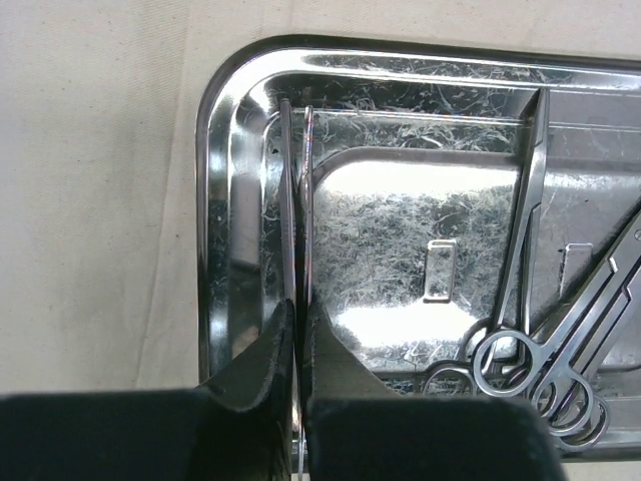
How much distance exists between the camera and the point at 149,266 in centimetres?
14.7

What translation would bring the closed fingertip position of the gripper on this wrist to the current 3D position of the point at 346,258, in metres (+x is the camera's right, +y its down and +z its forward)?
(0.016, -0.019, 0.005)

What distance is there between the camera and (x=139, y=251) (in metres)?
0.14

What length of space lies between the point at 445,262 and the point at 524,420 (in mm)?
129

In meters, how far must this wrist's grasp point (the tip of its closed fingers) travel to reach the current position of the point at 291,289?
0.009

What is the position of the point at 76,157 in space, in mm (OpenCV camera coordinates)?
(-89, -31, 137)

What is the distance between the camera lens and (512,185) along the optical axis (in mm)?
155

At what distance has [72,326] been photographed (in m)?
0.15

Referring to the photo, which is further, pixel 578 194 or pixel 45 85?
pixel 578 194

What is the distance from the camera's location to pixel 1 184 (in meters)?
0.14

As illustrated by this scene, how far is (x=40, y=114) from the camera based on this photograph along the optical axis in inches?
5.27

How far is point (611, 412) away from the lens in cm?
17.8

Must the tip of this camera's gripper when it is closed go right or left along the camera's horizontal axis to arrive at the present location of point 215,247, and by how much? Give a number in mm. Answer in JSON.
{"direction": "left", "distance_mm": 33}

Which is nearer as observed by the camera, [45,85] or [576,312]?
[45,85]

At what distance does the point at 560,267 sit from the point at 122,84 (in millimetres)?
184

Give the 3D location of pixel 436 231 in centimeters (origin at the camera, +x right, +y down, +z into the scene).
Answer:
(4.3, -0.5, 15.5)

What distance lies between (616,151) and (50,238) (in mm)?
222

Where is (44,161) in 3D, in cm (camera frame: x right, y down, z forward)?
(-10.0, -2.9, 13.7)

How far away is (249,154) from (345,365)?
0.283 feet

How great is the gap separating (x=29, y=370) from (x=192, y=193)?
94mm

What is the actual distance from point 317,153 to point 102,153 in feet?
0.25

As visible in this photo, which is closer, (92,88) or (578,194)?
(92,88)

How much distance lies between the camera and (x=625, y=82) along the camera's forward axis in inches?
5.93

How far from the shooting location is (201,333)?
14.9cm

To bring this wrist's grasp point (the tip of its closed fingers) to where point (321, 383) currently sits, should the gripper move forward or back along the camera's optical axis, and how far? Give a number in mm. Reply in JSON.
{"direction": "back", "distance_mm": 72}
